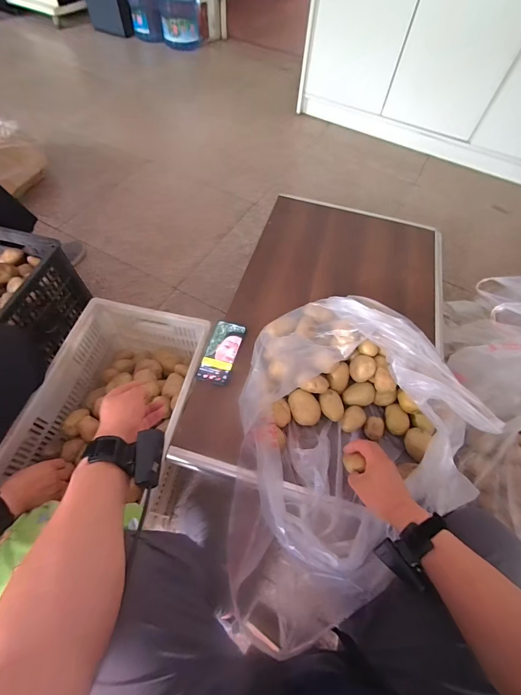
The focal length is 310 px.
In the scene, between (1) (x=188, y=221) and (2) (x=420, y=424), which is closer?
(2) (x=420, y=424)

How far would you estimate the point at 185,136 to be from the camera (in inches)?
72.41

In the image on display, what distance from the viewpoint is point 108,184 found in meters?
1.561

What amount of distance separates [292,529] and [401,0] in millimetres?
2204

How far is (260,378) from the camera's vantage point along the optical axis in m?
0.645

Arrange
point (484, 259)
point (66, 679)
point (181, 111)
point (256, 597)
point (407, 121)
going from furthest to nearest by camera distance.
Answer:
point (181, 111) → point (407, 121) → point (484, 259) → point (256, 597) → point (66, 679)

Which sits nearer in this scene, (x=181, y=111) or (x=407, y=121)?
(x=407, y=121)

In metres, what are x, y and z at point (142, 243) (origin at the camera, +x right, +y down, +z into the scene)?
(-0.460, -0.404, 1.223)

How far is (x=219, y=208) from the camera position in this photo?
135.1cm

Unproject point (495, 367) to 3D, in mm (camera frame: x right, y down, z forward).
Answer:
(554, 46, 741)

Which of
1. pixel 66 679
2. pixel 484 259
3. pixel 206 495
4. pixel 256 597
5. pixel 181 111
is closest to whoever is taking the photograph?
pixel 66 679

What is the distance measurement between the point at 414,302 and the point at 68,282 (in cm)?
101.7

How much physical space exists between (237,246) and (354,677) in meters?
1.340

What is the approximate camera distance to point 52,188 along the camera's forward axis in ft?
4.791

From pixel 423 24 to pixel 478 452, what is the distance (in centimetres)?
191.1

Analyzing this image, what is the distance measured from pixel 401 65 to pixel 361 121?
31.0cm

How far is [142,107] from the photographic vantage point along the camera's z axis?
2.070 meters

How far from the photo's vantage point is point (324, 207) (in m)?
1.014

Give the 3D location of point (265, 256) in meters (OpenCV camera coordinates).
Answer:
(0.013, -0.256, 0.885)

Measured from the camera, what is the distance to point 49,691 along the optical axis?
0.226 meters

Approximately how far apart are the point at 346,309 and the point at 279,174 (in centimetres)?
122.6

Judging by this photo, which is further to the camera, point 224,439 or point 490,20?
point 490,20

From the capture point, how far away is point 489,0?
1.313 metres
